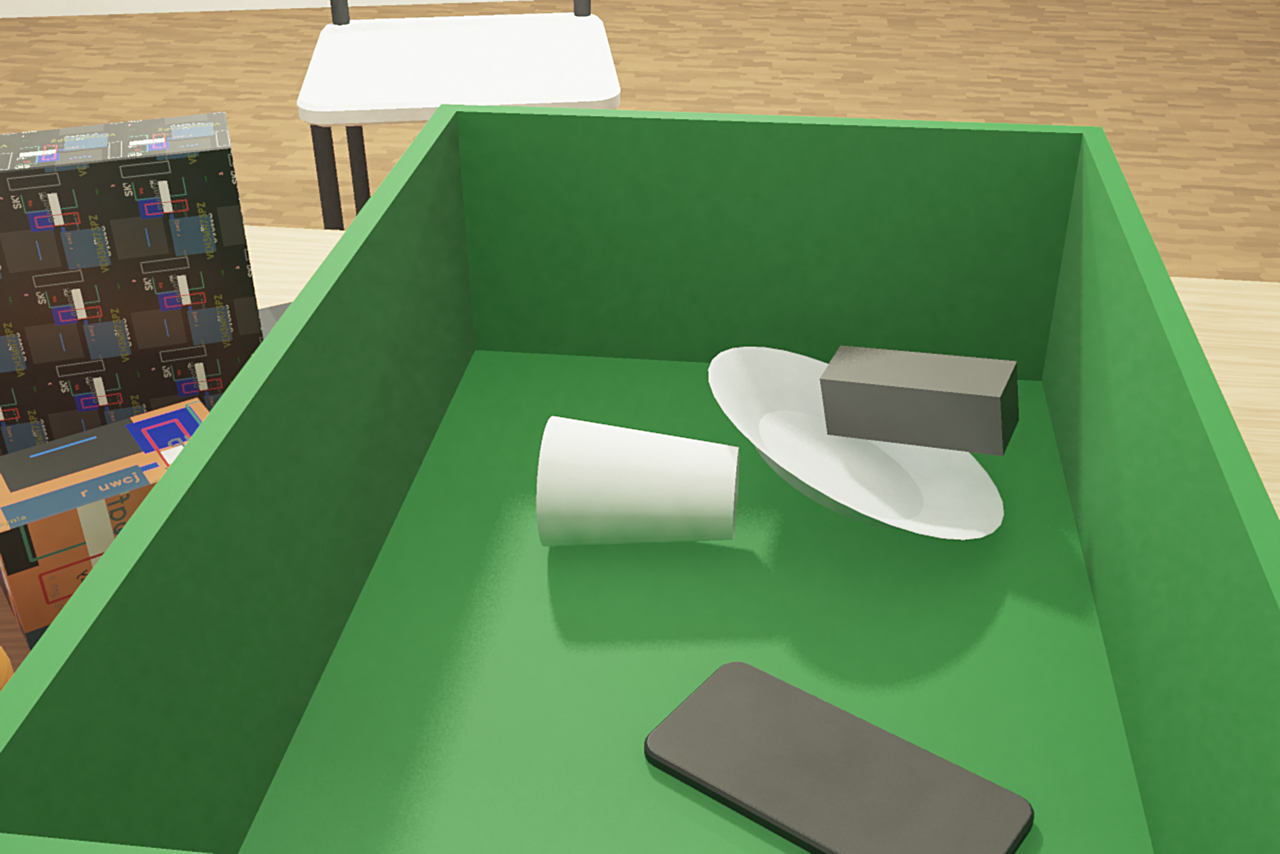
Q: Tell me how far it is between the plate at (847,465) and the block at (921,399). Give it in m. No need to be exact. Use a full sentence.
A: The distance separating the plate at (847,465) and the block at (921,399) is roughly 0.06 meters.
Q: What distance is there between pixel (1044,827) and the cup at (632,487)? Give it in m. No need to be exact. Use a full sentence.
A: Taking depth into account, pixel (1044,827) and the cup at (632,487) are 0.25 meters apart.
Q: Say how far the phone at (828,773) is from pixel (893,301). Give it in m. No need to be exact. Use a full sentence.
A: In the real scene, the phone at (828,773) and pixel (893,301) are separated by 0.37 meters, point to point.
